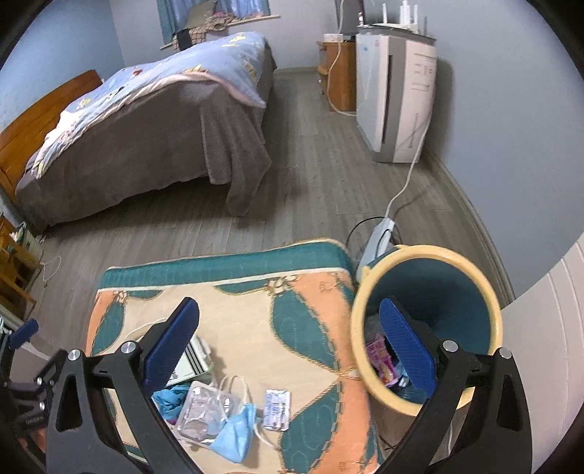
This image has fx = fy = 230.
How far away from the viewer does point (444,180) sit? About 29.3 inches
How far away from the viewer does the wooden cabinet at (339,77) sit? About 43.9 inches
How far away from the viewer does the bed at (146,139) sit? About 23.2 inches
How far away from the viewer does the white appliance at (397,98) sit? About 25.9 inches
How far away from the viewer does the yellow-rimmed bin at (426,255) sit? About 12.2 inches
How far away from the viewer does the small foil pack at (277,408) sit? About 8.7 inches
